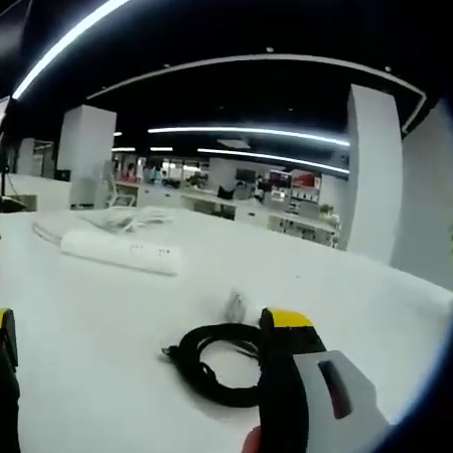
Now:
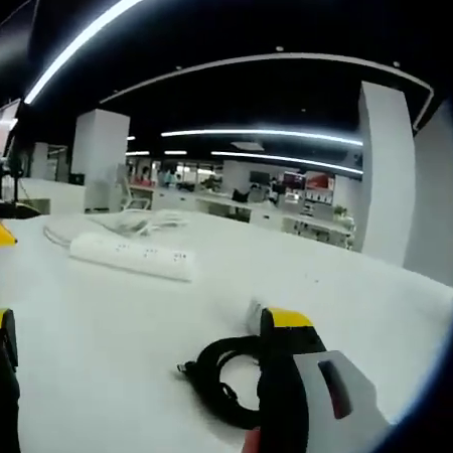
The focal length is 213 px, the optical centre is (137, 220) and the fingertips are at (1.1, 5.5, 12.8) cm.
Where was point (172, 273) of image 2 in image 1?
[158, 267]
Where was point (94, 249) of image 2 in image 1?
[83, 245]
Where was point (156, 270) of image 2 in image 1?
[142, 265]
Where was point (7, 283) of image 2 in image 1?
out of view
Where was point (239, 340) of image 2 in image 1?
[217, 327]
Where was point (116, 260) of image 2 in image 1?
[104, 255]
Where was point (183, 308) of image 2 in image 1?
[168, 299]
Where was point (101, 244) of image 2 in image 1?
[90, 240]
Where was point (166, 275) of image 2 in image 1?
[152, 269]
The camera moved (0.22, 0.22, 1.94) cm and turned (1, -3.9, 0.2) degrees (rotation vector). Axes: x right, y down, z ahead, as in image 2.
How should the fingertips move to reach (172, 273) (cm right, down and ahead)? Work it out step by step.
Match in image 1: (158, 267)
Lens distortion: small
With the camera's turn undone = (158, 267) rotated by (-1, 3.9, -0.2) degrees = (173, 271)
Shift in y = 271 - 273 = -2 px, too small to triangulate
Depth ≈ 29.6 cm
Right of the camera ≈ 5.0 cm
Down from the camera ≈ 7.5 cm
From the fingertips = (right, down, depth) - fingertips = (5.0, 7.5, 29.6) - (1.1, 5.5, 12.8) = (3.9, 2.0, 16.8) cm
Is that point where the fingertips would close? no
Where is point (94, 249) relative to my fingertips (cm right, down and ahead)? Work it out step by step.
Match in image 1: (83, 245)
Lens distortion: small
With the camera's turn undone = (83, 245) rotated by (-1, 3.9, -0.2) degrees = (98, 249)
Shift in x = 98 - 94 = 4 px, too small to triangulate
Depth ≈ 33.7 cm
Right of the camera ≈ -7.1 cm
Down from the camera ≈ 4.6 cm
From the fingertips = (right, down, depth) - fingertips = (-7.1, 4.6, 33.7) - (1.1, 5.5, 12.8) = (-8.2, -0.9, 20.9) cm
Is that point where the fingertips would close? no
